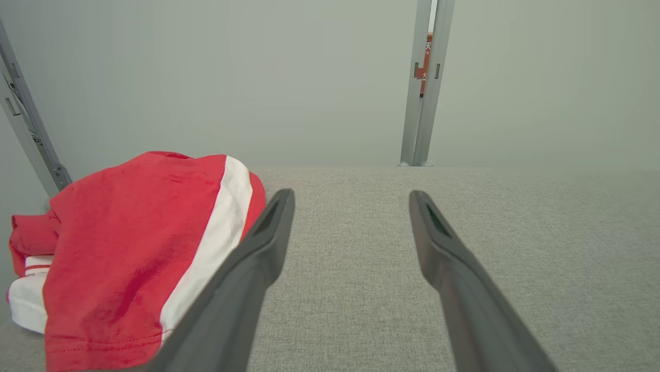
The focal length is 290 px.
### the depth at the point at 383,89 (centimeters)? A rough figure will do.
69 cm

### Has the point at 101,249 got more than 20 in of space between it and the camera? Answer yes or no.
no

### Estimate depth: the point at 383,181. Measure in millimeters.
418 mm

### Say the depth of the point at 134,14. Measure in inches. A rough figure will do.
25 in

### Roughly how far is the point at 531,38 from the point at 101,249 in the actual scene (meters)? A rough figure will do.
0.86 m

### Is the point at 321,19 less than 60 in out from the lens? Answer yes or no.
yes

